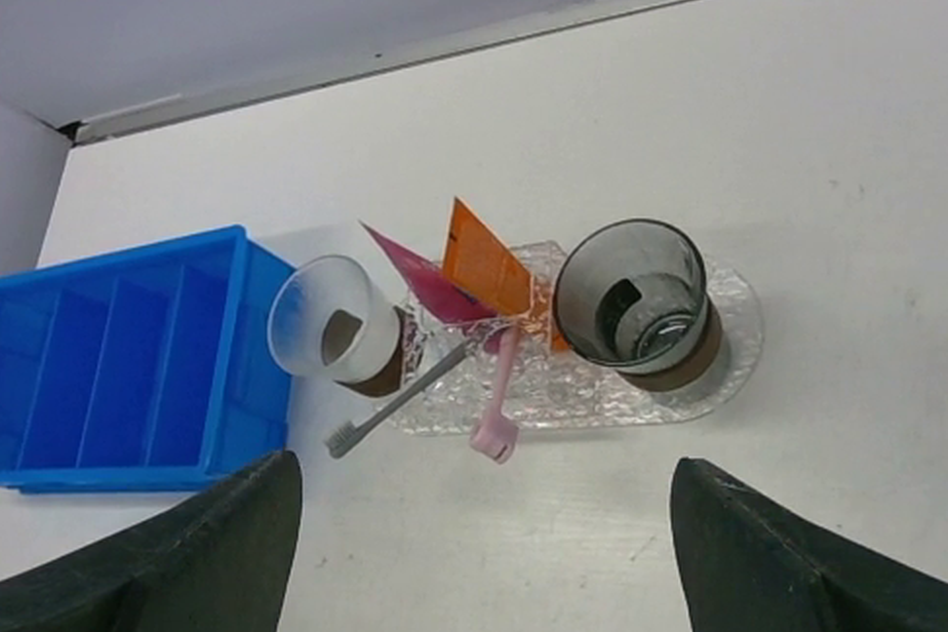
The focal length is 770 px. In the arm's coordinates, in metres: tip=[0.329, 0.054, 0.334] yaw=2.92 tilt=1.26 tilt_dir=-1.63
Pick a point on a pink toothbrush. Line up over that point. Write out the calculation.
Pink toothbrush: at (494, 437)
Going straight down, the gripper lands at: (753, 594)
Gap right in the image ≈ -0.098 m
Gap up in the image ≈ 0.070 m
Image right, in the arm's axes = (cos(yaw), sin(yaw)) = (cos(2.92), sin(2.92)) = (-0.976, 0.220)
Image up, in the arm's axes = (-sin(yaw), cos(yaw)) = (-0.220, -0.976)
Move = gap right × image right + gap up × image up = -0.098 × (-0.976, 0.220) + 0.070 × (-0.220, -0.976) = (0.080, -0.090) m
Goal = tip + move = (0.329, 0.054) + (0.080, -0.090) = (0.409, -0.036) m
Length of the move = √(0.080² + (-0.090)²) = 0.120 m
Already lined up (within 0.02 m)? 0.120 ≥ 0.02, so no
